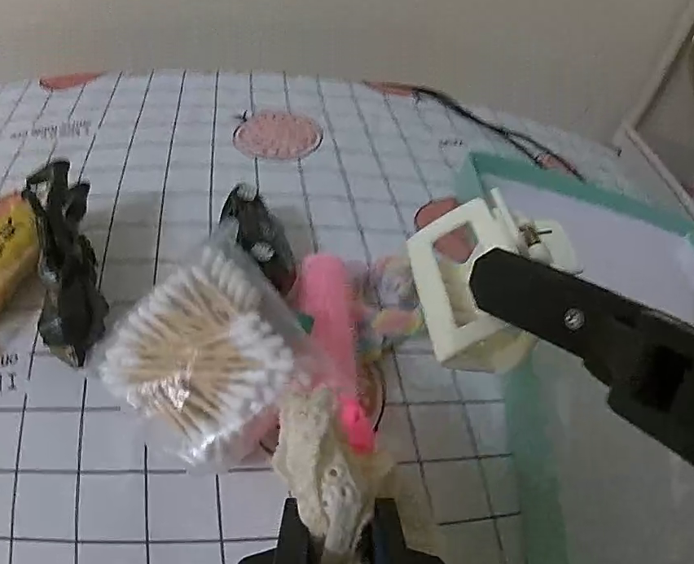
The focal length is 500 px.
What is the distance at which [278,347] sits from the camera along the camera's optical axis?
0.580 ft

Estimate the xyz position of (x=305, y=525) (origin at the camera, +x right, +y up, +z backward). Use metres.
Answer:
(-0.009, -0.052, -0.098)

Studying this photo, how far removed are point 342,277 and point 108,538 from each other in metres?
0.155

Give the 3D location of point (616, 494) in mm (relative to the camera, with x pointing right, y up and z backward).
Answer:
(140, -102, -213)

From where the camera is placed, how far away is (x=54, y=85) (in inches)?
14.40

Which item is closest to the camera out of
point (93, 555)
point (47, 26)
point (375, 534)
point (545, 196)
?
point (375, 534)

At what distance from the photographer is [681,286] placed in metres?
0.333

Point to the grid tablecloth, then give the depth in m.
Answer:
(51, 478), 0.165 m

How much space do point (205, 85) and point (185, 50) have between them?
0.121m

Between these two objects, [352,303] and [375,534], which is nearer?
[375,534]

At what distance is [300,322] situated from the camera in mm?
205

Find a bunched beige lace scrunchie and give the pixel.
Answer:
(336, 503)

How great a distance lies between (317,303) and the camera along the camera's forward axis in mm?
222

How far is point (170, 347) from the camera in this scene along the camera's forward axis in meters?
0.179

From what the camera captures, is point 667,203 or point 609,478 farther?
point 667,203

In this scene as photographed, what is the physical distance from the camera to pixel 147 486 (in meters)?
0.174

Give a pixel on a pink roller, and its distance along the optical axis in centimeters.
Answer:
(332, 324), 21.5 centimeters

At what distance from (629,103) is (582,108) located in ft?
0.238

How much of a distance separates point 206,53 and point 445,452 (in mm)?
457

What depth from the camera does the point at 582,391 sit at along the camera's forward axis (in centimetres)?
25.2
